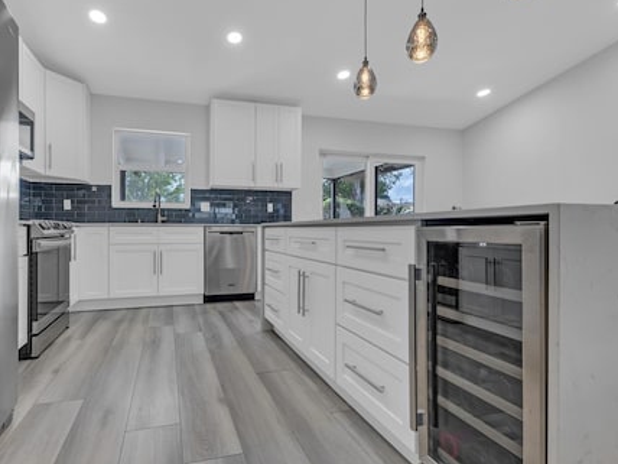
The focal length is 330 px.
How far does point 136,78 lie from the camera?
3.29m

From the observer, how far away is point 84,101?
126 inches

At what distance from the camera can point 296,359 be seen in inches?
83.4

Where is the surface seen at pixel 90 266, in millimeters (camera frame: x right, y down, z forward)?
(-2279, 361, 3005)

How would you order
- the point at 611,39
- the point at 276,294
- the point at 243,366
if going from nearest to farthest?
1. the point at 243,366
2. the point at 276,294
3. the point at 611,39

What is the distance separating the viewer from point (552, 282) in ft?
2.56

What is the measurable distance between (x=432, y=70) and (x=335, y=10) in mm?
1697

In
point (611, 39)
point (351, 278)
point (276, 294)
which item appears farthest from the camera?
point (611, 39)

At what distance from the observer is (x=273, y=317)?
245cm

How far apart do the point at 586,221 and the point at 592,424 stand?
429 millimetres

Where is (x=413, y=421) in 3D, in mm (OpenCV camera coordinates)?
(321, 622, 1152)

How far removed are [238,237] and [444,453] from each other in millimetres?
2975

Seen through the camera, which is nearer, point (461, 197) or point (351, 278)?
point (351, 278)

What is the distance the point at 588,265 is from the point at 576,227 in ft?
0.27

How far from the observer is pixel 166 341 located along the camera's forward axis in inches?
90.3

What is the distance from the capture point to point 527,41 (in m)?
3.83

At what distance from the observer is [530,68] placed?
436 cm

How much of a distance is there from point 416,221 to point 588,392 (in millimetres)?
565

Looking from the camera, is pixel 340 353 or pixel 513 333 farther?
pixel 340 353

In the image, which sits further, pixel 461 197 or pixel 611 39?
pixel 461 197

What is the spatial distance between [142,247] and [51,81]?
1.89 metres

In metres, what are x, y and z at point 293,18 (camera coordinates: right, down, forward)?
(-0.17, -1.84, 2.81)

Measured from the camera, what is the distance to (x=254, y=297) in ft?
12.9
